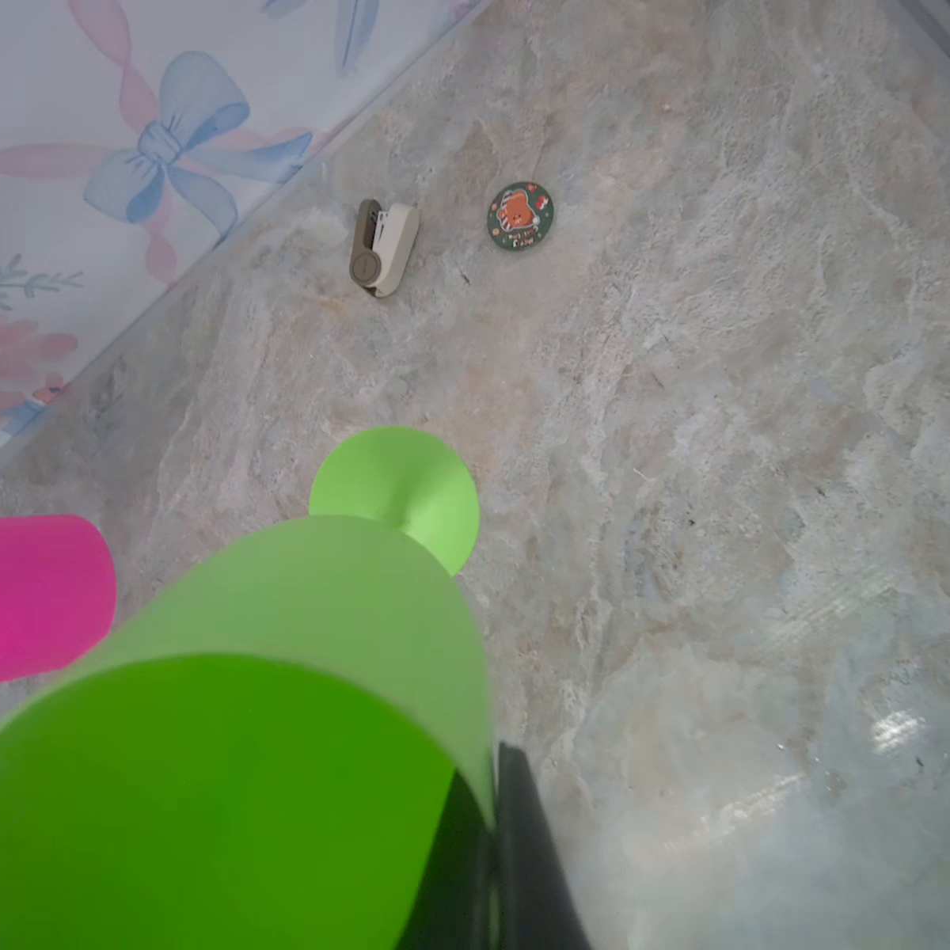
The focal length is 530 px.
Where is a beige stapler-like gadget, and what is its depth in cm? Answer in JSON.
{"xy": [386, 229], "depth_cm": 40.2}
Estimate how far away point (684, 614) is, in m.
0.35
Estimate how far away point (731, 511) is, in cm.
34.8
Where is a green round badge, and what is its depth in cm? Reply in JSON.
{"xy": [518, 222], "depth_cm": 39.0}
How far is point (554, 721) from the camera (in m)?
0.37
